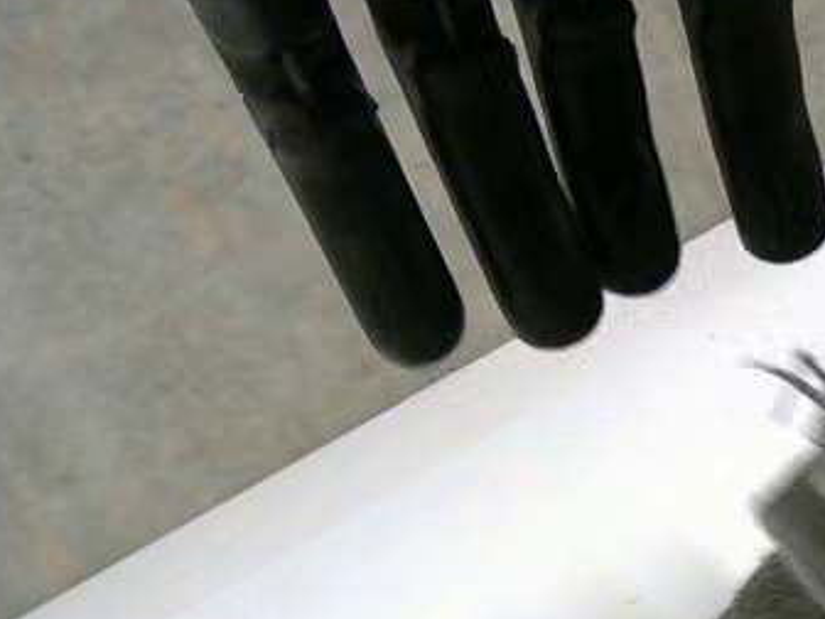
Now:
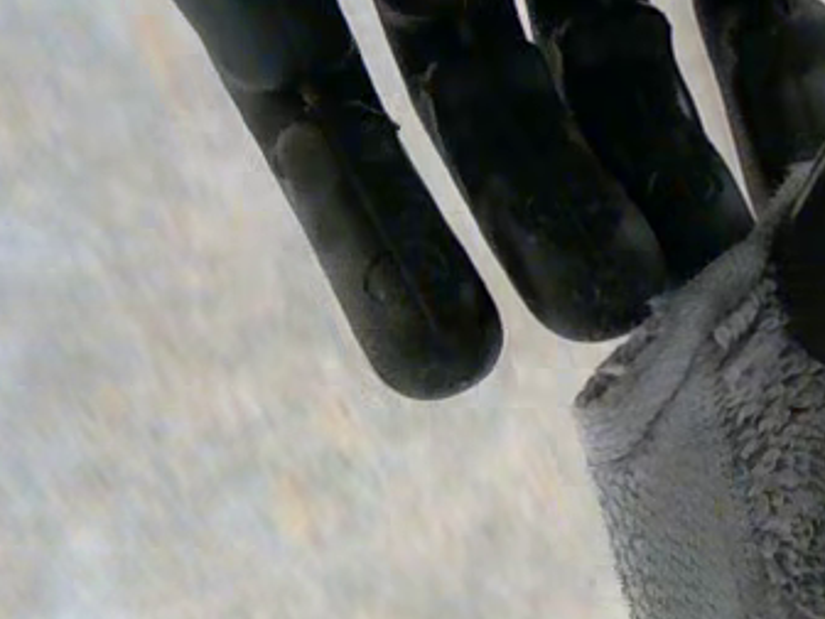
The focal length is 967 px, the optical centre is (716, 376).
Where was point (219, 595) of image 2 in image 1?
[144, 314]
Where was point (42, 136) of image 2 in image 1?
out of view
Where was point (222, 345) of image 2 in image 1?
[71, 53]
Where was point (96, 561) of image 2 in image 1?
[8, 294]
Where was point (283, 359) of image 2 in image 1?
[143, 63]
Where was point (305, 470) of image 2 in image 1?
[198, 178]
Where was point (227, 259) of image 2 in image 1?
out of view
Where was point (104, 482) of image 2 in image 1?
out of view
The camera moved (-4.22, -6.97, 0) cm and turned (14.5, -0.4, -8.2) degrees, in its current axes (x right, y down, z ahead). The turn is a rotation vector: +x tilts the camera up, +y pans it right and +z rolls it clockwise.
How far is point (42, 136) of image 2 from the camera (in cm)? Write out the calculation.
Same point in image 1: out of view, so can't triangulate
Depth ≈ 51.9 cm
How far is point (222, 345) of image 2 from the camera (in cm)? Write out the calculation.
Same point in image 1: (71, 53)
Lens distortion: too large to triangulate
Depth ≈ 55.4 cm
